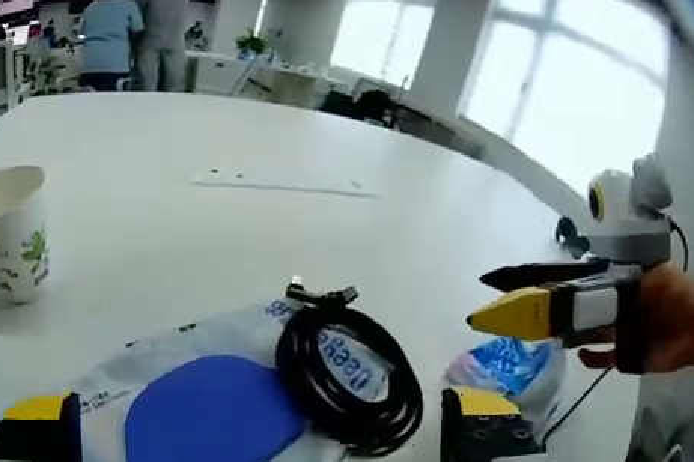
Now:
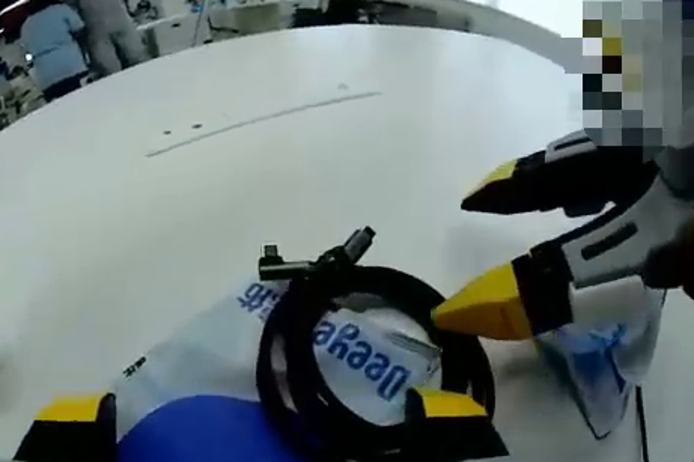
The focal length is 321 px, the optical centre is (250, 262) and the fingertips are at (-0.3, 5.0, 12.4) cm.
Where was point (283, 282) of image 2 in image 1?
[300, 303]
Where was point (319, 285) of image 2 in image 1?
[320, 313]
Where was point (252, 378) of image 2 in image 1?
[270, 356]
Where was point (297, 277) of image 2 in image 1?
[308, 303]
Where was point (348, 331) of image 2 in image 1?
[336, 341]
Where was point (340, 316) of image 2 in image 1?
[332, 332]
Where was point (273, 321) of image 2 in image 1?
[290, 325]
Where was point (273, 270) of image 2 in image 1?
[297, 292]
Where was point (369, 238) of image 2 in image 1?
[357, 293]
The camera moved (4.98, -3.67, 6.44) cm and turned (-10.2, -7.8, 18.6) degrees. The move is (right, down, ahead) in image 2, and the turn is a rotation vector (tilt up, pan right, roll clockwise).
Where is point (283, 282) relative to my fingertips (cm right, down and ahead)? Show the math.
Same point in image 1: (300, 303)
Lens distortion: small
Without the rotation = (300, 303) rotated by (10.2, 7.8, -18.6) degrees = (347, 221)
Parallax in x = 347 - 283 = 64 px
Pixels from centre = 347 - 250 = 97 px
Depth = (focal length * move right - pixels from centre * move ahead) / parallax = (321 * 4.98 - 97 * 6.44) / 64 = (1598.58 - 624.68) / 64 = 973.9 / 64 = 15.2 cm
Right of the camera = (x - centre x) * depth / focal length = (283 - 250) * 15.2 / 321 = 1.6 cm
Down from the camera = (y - centre y) * depth / focal length = (282 - 262) * 15.2 / 321 = 0.9 cm
Offset = (right, down, depth) - fingertips = (1.6, 0.9, 15.2) - (-0.3, 5.0, 12.4) = (1.9, -4.1, 2.8) cm
Between the fingers? no
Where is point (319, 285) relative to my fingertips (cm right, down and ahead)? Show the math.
Same point in image 1: (320, 313)
Lens distortion: small
Without the rotation = (320, 313) rotated by (10.2, 7.8, -18.6) degrees = (370, 224)
Parallax in y = 224 - 285 = -61 px
Pixels from centre = 224 - 262 = -38 px
Depth = (focal length * move down - pixels from centre * move ahead) / parallax = (321 * (-3.67) - (-38) * 6.44) / (-61) = (-1178.07 - (-244.72)) / (-61) = -933.35 / (-61) = 15.3 cm
Right of the camera = (x - centre x) * depth / focal length = (319 - 250) * 15.3 / 321 = 3.3 cm
Down from the camera = (y - centre y) * depth / focal length = (285 - 262) * 15.3 / 321 = 1.1 cm
Offset = (right, down, depth) - fingertips = (3.3, 1.1, 15.3) - (-0.3, 5.0, 12.4) = (3.6, -3.9, 2.9) cm
Between the fingers? no
